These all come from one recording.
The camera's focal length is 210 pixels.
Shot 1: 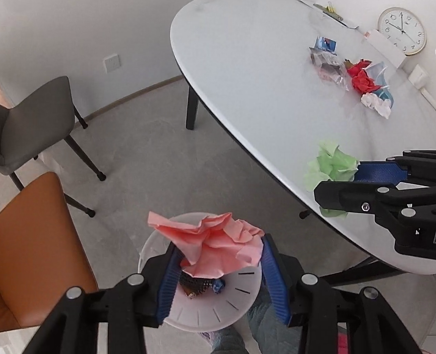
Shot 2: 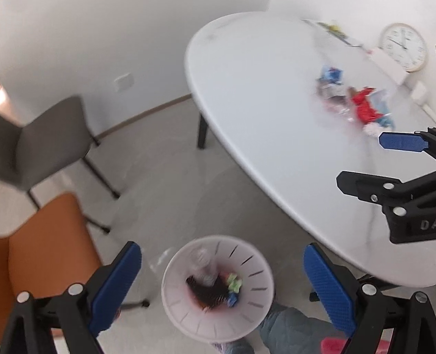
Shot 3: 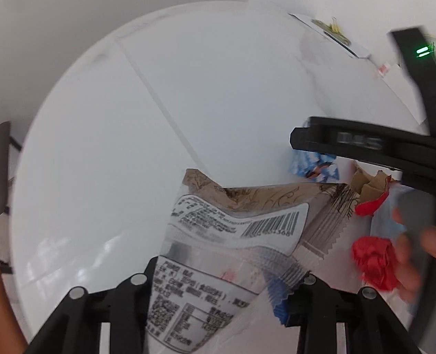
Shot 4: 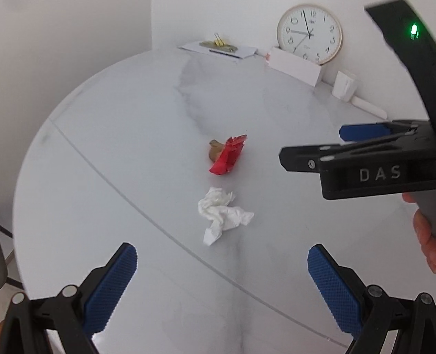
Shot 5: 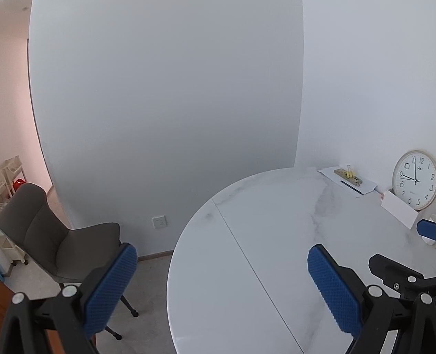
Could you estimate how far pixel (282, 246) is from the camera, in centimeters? 59.1
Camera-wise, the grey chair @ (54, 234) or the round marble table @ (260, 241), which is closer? round marble table
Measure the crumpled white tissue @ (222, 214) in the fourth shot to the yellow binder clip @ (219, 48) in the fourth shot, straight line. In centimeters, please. 77.7
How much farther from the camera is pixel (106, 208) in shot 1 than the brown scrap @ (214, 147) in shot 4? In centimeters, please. 56.5
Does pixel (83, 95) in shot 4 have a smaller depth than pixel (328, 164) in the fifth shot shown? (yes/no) Yes.
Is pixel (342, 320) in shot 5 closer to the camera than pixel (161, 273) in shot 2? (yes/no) Yes.
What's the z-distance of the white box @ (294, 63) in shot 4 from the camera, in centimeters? 63.1
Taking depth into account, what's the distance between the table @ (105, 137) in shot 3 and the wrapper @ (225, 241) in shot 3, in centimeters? 19.1
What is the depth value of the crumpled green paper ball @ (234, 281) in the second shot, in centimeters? 60.8
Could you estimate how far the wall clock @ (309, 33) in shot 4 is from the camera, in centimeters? 58.3
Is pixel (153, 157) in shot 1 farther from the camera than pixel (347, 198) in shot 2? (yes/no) Yes.
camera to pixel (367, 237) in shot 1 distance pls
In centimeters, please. 22.1
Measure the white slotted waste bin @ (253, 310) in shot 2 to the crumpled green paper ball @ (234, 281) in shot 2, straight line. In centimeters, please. 16.8
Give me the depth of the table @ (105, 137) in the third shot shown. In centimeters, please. 20.4
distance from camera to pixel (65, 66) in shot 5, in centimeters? 76.4
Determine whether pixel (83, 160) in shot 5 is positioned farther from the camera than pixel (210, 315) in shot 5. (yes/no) Yes.
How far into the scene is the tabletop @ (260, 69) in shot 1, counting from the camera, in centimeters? 33.8
